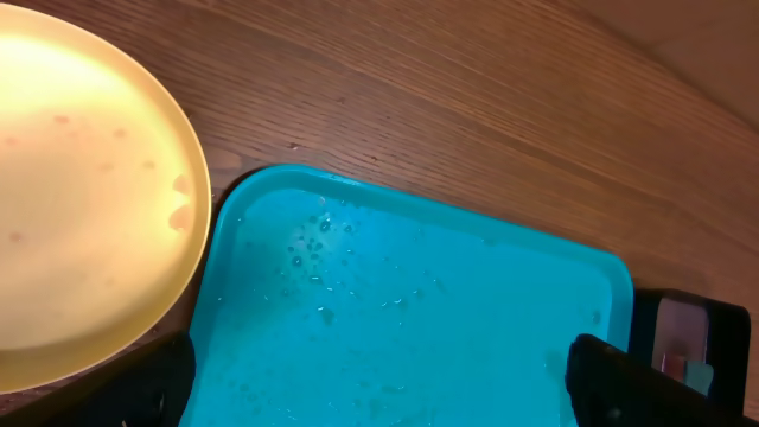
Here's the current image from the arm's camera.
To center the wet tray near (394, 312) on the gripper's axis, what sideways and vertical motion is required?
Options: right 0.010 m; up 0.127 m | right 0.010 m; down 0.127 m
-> right 0.010 m; down 0.127 m
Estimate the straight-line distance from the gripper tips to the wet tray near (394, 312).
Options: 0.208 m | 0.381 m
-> 0.208 m
